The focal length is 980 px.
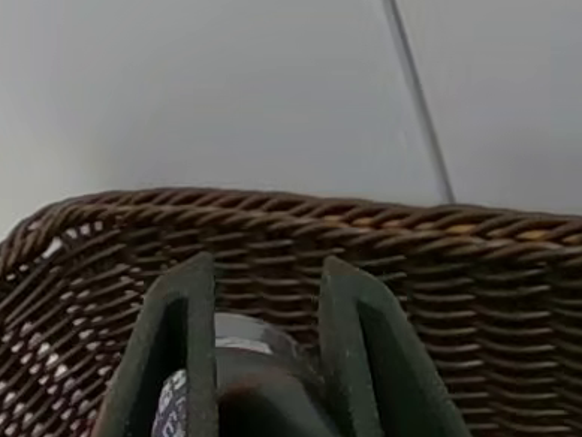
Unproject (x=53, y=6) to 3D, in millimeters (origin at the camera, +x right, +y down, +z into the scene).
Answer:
(-79, -69, 323)

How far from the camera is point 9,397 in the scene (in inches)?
13.74

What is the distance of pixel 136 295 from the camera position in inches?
14.29

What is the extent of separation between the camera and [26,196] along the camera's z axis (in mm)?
414

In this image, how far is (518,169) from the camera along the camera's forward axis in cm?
26.5

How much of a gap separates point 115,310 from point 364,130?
0.439 ft

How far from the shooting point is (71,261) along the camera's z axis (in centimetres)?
35.9

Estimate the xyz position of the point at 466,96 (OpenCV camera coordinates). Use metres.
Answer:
(0.043, -0.030, 0.260)

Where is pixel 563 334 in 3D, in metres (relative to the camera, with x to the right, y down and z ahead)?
(0.072, 0.032, 0.268)

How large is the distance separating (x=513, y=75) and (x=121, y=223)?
153 millimetres

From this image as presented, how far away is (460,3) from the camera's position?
0.244m

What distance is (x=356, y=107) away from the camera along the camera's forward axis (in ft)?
0.925

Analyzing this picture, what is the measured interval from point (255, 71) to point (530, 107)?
8.2 cm

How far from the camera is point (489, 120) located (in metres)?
0.261

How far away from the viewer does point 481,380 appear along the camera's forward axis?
293 millimetres

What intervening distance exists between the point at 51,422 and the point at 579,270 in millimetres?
203
